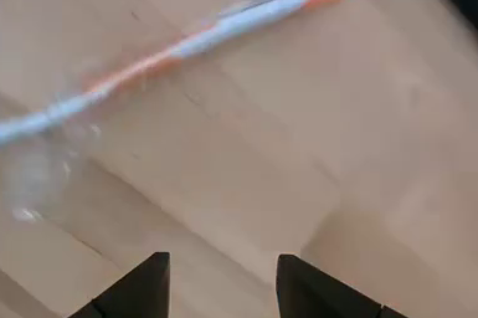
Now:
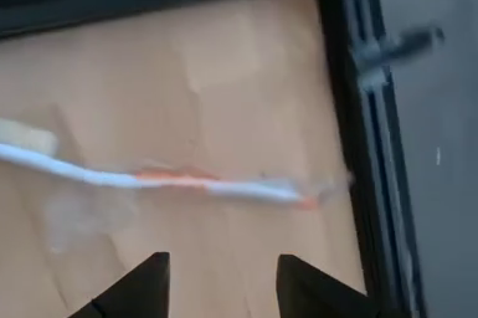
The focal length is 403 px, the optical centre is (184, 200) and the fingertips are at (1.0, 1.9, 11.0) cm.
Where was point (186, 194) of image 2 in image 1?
[151, 78]
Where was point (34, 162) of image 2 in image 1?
out of view
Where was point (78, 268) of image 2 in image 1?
[90, 215]
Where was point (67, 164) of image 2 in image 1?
[3, 126]
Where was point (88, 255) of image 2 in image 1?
[87, 196]
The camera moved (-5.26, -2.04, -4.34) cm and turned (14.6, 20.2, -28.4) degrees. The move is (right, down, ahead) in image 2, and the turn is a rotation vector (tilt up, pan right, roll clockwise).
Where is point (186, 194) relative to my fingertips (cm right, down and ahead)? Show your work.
Same point in image 1: (151, 78)
Lens distortion: small
With the camera's turn undone = (151, 78) rotated by (-14.6, -20.2, 28.4) degrees = (49, 140)
Shift in x = 49 - 186 = -137 px
Pixels from centre = 49 - 184 = -135 px
Depth = (focal length · move right - pixels from centre · move ahead) / shift = (403 · (-5.26) - (-135) · (-4.34)) / (-137) = (-2119.78 - 585.9) / (-137) = -2705.68 / (-137) = 19.7 cm
Right of the camera = (x - centre x) · depth / focal length = (186 - 184) · 19.7 / 403 = 0.1 cm
Down from the camera = (y - centre y) · depth / focal length = (194 - 200) · 19.7 / 403 = -0.3 cm
From the fingertips = (right, down, depth) - fingertips = (0.1, -0.3, 19.7) - (1.0, 1.9, 11.0) = (-0.9, -2.2, 8.7) cm
Between the fingers? no
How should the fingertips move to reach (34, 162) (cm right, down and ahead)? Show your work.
Same point in image 1: out of view, so can't triangulate
Estimated depth ≈ 16.8 cm
Right of the camera = (x - centre x) · depth / focal length = (34 - 184) · 16.8 / 403 = -6.3 cm
Down from the camera = (y - centre y) · depth / focal length = (162 - 200) · 16.8 / 403 = -1.6 cm
From the fingertips = (right, down, depth) - fingertips = (-6.3, -1.6, 16.8) - (1.0, 1.9, 11.0) = (-7.3, -3.5, 5.8) cm
Between the fingers? no
